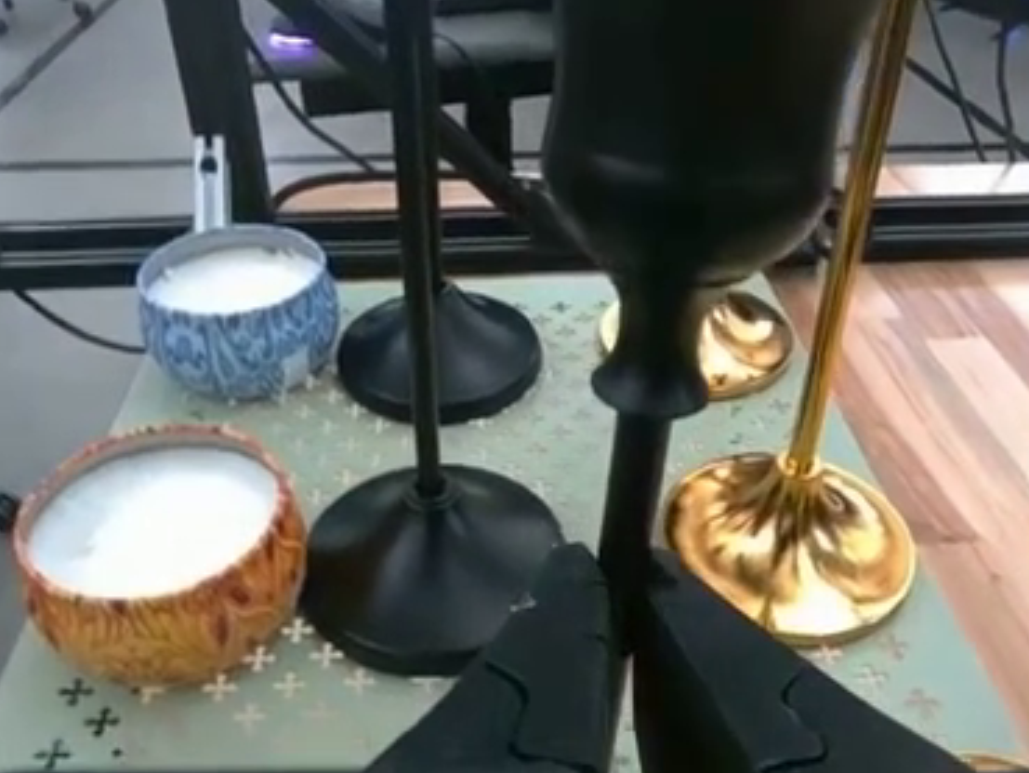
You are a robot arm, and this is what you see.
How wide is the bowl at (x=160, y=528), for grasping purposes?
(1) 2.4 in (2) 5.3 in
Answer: (1)
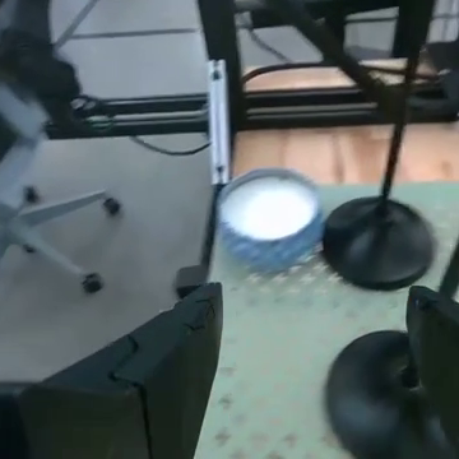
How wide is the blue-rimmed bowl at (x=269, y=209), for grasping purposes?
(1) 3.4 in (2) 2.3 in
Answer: (2)
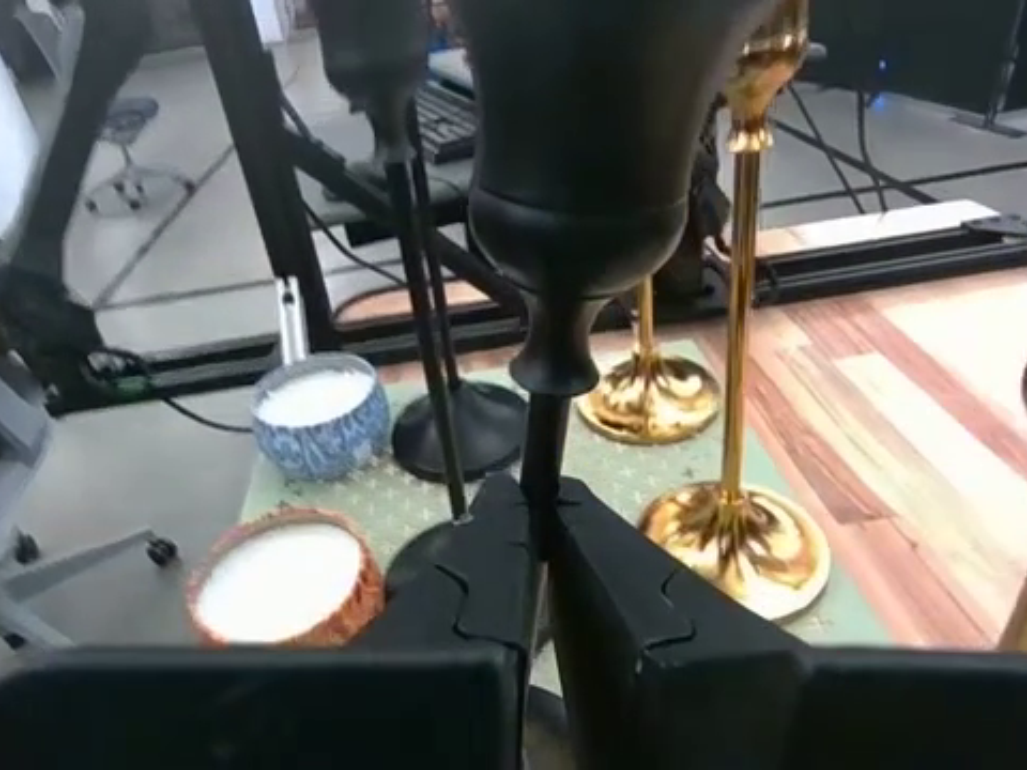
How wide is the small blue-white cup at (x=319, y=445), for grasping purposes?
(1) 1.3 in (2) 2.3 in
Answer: (2)
